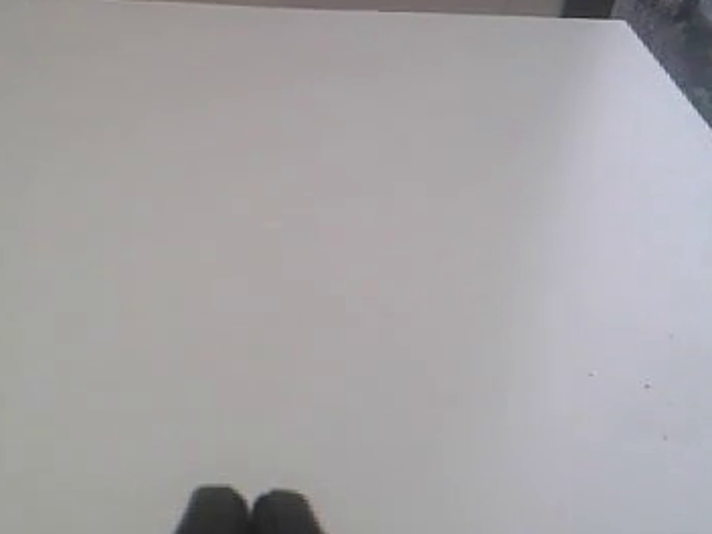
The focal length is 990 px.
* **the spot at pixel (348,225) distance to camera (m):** 0.47
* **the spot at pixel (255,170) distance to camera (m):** 0.50
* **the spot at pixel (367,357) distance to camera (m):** 0.39
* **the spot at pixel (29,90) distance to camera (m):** 0.56
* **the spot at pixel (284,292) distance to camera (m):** 0.42
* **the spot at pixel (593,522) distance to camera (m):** 0.33
